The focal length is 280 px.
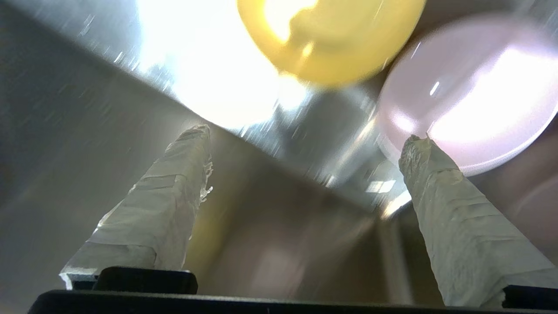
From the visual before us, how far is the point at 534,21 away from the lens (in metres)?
0.22

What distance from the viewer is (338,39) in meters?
0.23

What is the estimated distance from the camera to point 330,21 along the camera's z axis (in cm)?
22.6

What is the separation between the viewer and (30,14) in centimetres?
25.2

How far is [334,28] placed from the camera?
0.23 metres

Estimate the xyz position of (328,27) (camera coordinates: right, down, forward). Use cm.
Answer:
(3.9, -10.6, 22.8)

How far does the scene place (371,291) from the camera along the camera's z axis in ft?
0.91

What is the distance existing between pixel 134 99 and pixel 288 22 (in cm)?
17.3

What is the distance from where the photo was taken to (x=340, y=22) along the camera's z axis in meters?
0.23

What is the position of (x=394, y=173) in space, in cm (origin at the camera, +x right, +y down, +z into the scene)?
(12.8, 1.7, 31.6)

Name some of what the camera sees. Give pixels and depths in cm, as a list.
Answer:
- yellow bowl (331,39): 23.1 cm

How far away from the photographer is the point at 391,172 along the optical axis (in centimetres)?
31.5
